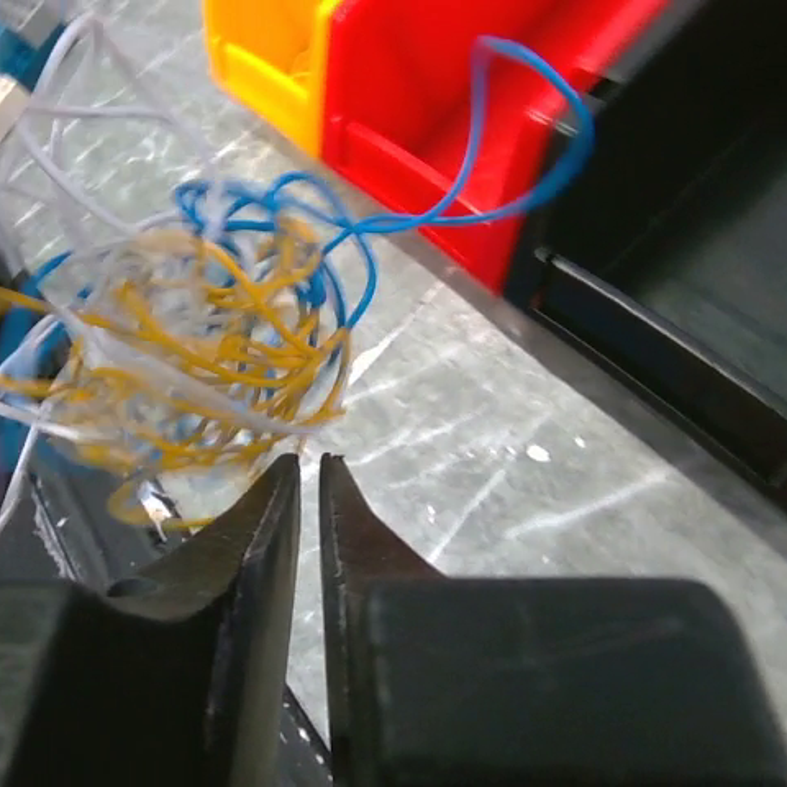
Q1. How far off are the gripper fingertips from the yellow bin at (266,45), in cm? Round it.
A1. 31 cm

